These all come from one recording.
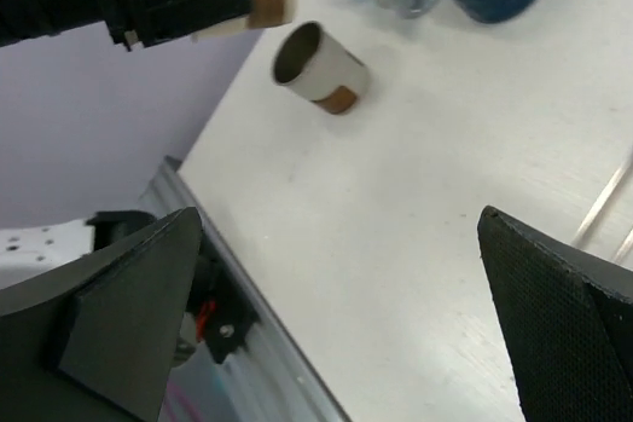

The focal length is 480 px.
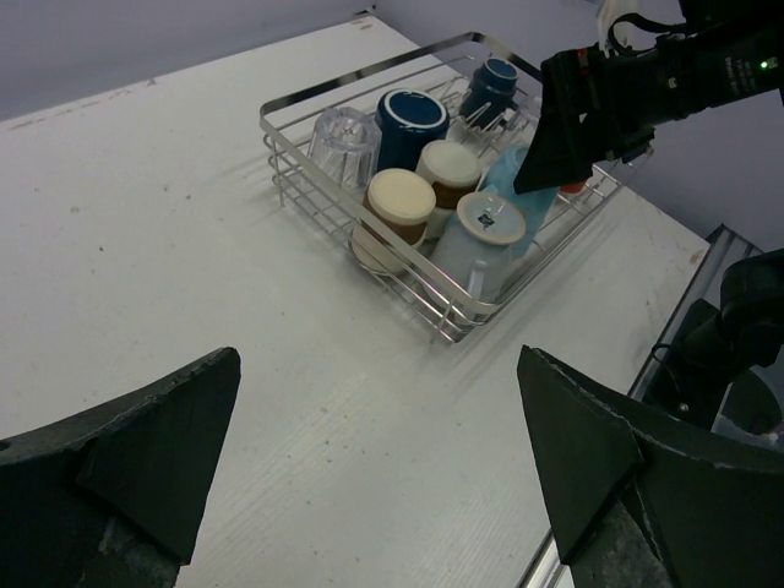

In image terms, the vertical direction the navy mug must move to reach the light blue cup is down.
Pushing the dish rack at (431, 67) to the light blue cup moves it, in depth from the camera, closer
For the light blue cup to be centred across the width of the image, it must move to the left.
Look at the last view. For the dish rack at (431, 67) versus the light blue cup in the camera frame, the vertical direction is up.
